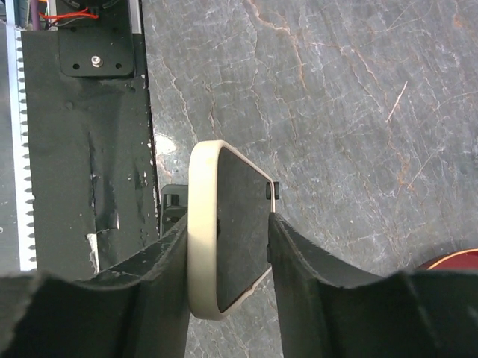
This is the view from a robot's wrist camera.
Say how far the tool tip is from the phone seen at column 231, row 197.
0.022 meters
